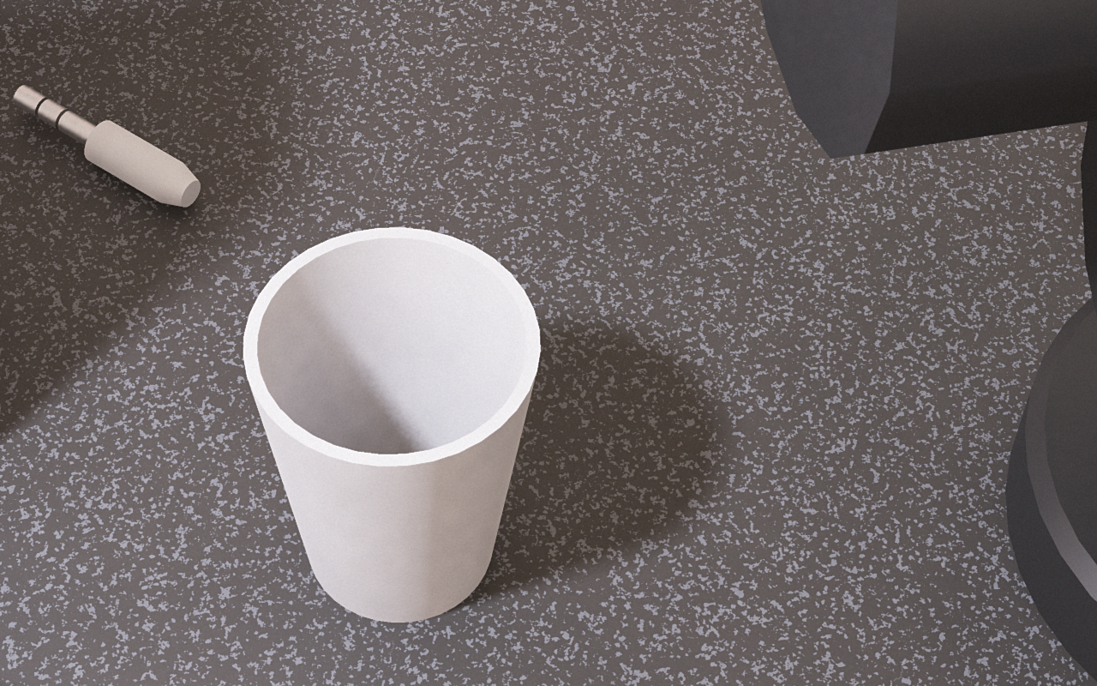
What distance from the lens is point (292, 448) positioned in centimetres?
53.1

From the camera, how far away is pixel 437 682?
1.921ft

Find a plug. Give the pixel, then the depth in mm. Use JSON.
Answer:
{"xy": [117, 151], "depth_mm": 667}

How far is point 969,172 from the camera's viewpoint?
68.7 centimetres

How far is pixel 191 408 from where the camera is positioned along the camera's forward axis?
2.072ft

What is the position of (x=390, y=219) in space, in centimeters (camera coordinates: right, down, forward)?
(-4.4, -3.4, 67.1)

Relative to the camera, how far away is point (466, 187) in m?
0.68

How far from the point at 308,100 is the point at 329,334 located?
140 millimetres

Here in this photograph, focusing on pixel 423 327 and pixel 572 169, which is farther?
pixel 572 169

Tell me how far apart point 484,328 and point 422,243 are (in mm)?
25

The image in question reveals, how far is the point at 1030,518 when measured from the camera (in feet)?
1.94

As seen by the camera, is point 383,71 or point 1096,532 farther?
point 383,71

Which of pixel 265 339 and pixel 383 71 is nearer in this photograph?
pixel 265 339

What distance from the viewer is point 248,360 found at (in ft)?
1.76

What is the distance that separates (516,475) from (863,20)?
0.21 meters

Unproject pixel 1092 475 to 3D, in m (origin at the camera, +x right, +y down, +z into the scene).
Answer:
(0.131, 0.032, 0.584)

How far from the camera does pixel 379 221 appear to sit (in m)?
0.67

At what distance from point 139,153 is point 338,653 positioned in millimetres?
161
